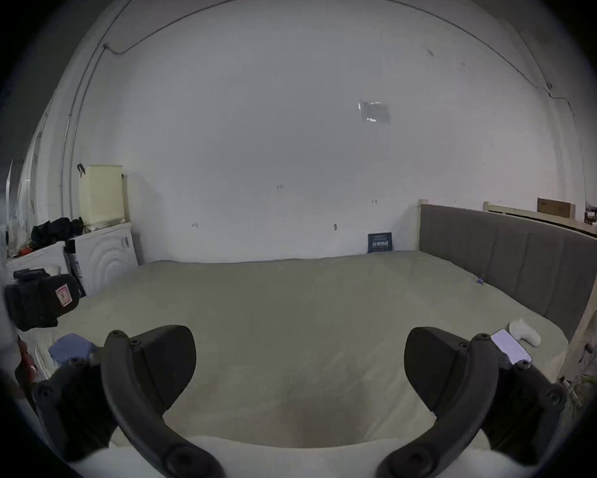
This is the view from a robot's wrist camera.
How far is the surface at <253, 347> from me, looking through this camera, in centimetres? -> ~43.4 centimetres.
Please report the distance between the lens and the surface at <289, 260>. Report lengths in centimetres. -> ~114.0 centimetres.
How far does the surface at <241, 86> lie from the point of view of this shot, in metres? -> ~0.978 metres.
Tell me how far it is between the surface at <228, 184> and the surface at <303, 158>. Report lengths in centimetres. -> ~50.7 centimetres.
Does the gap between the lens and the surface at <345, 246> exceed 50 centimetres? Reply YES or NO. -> YES.
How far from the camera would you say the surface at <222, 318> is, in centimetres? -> ~55.9 centimetres.
